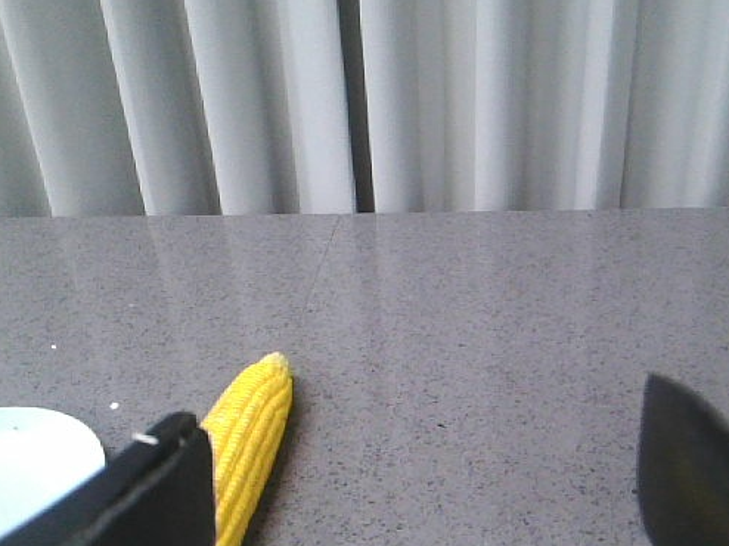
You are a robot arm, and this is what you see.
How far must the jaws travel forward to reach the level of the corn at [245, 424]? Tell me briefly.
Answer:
About 26.5 cm.
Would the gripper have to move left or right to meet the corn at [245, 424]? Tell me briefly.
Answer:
left
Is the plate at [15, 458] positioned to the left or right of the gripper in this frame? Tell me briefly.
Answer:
Left!
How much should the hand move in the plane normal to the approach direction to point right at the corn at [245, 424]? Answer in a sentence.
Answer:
In gripper coordinates, pointing the fingers straight at the corn at [245, 424] calls for a shift of 10.4 cm to the left and 16.7 cm down.
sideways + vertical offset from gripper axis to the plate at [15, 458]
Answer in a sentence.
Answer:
Go 26.0 cm to the left and 21.0 cm down.
